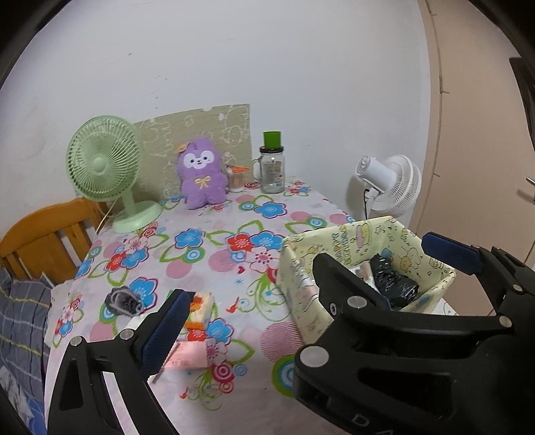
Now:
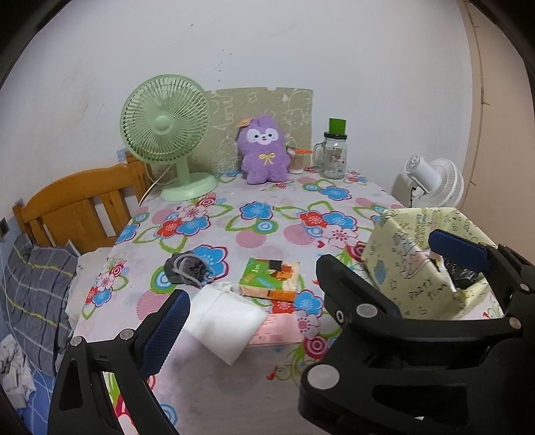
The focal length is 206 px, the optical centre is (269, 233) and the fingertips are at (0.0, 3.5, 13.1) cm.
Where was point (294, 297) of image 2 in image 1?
[205, 326]
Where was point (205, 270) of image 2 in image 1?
[136, 302]
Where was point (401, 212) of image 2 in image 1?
[308, 235]
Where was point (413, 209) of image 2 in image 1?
[331, 227]
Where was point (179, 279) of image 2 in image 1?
[117, 312]
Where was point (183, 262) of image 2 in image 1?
[117, 297]
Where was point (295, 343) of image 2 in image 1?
[204, 368]
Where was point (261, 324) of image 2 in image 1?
[175, 351]
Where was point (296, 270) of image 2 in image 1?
[206, 301]
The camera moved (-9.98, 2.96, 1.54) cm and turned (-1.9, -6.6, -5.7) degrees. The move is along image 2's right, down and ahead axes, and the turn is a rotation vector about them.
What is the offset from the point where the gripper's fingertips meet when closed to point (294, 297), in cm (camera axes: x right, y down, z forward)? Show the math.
Match in image 1: (205, 326)
Lens distortion: too large to triangulate
Depth by eye ≈ 24.1 cm
Right of the camera ≈ 3.0 cm
Down from the camera ≈ 7.8 cm
From the fingertips = (right, down, depth) − fingertips = (3.0, 7.8, 24.1) − (0.0, 3.5, 13.1) = (3.0, 4.3, 11.0) cm
Would the fingertips close on that exact spot? no
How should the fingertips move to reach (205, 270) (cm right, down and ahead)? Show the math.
Match in image 1: (136, 302)
Lens distortion: too large to triangulate
Depth by eye ≈ 27.7 cm
Right of the camera ≈ -9.0 cm
Down from the camera ≈ 5.1 cm
From the fingertips = (right, down, depth) − fingertips = (-9.0, 5.1, 27.7) − (0.0, 3.5, 13.1) = (-9.0, 1.6, 14.6) cm
Would the fingertips close on that exact spot? no
